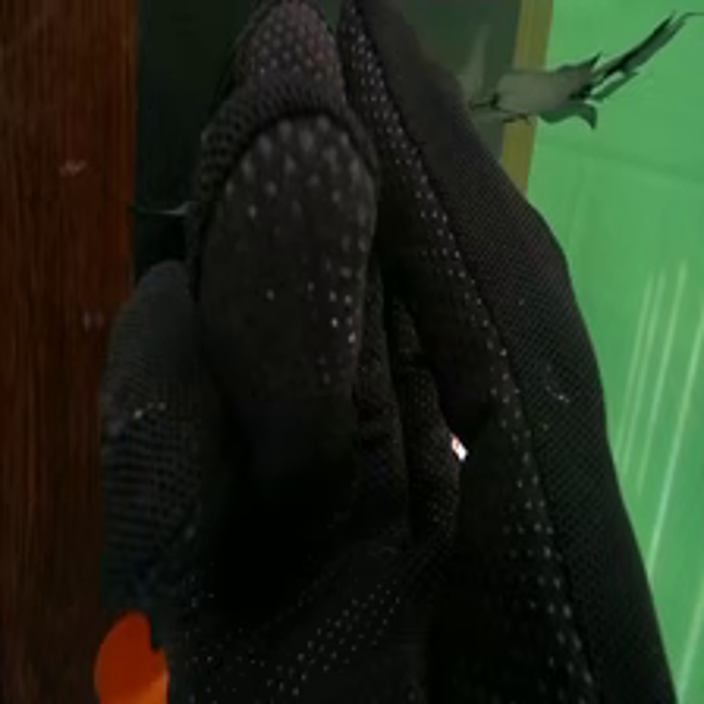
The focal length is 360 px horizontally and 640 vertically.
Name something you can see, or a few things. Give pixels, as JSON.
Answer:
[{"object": "leafy sprig", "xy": [557, 92]}]

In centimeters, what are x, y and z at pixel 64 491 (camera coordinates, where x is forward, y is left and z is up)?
(7.9, 6.5, -1.8)

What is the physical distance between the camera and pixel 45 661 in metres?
0.082

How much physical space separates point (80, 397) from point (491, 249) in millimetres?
88

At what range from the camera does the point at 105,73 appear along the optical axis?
7.3 centimetres

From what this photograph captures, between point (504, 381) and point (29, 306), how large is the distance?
9.2cm

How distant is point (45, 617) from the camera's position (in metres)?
0.080

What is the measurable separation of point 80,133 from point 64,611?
6.1cm

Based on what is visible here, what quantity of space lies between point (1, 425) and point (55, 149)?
33mm

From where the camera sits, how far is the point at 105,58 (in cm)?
7.3

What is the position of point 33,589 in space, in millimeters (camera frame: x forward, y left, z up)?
(78, 71, -30)

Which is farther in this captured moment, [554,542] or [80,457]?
[80,457]

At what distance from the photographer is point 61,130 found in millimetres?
70

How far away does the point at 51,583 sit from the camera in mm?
80

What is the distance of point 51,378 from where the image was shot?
0.074m

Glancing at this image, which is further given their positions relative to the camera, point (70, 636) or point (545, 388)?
point (70, 636)

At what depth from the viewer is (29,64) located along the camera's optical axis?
66 mm
